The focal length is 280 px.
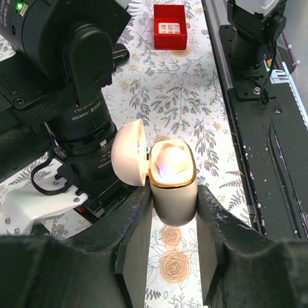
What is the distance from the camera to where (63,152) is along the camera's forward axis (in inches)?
10.34

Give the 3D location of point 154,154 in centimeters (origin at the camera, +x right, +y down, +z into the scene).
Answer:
(0.0, 0.0, 12.9)

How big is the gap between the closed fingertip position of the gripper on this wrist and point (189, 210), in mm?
21

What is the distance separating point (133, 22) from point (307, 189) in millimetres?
473

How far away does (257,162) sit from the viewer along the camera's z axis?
1.402 ft

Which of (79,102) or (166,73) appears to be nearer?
(79,102)

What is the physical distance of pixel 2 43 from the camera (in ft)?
1.86

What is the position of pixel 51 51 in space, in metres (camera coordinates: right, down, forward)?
(-0.061, -0.061, 0.171)

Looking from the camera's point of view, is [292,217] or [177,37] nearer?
[292,217]

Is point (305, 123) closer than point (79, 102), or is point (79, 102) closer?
point (79, 102)

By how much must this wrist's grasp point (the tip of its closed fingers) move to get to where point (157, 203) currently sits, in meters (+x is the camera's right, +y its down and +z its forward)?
(-0.009, 0.003, -0.020)

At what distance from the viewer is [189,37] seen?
57.0 cm

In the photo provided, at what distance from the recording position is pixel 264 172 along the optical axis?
1.374ft

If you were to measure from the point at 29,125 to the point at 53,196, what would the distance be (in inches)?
3.65

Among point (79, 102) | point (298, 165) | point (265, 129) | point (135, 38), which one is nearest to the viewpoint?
point (79, 102)

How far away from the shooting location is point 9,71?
20.3 centimetres

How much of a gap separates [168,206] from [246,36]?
430mm

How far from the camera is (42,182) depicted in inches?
11.35

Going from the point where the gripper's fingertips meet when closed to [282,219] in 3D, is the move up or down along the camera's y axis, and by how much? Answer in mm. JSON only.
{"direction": "down", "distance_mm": 74}

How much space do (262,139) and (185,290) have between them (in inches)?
10.43

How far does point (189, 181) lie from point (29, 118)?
13.0 centimetres

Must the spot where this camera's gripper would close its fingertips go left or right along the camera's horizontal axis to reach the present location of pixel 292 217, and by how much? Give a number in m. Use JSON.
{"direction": "right", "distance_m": 0.191}

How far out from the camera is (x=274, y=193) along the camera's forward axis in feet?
1.32

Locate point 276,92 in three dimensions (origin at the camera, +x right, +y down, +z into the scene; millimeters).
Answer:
(227, -113, 491)

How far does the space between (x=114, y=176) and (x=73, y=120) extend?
7.8 cm

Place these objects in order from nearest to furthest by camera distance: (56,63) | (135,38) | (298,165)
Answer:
(56,63)
(298,165)
(135,38)

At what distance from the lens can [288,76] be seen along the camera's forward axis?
0.51 metres
